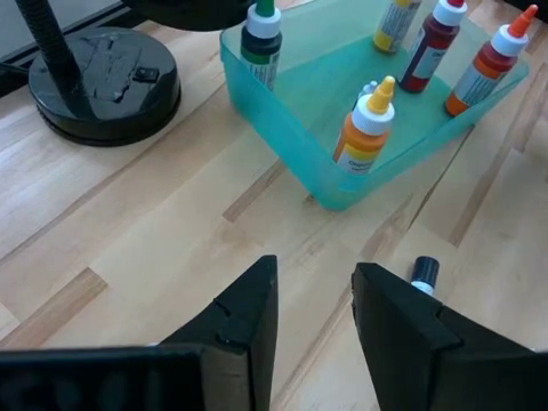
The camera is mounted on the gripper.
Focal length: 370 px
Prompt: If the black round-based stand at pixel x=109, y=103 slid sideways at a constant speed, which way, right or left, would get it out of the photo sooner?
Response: left

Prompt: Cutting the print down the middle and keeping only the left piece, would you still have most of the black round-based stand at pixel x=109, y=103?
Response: yes

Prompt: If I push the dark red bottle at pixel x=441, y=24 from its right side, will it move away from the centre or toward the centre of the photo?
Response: toward the centre

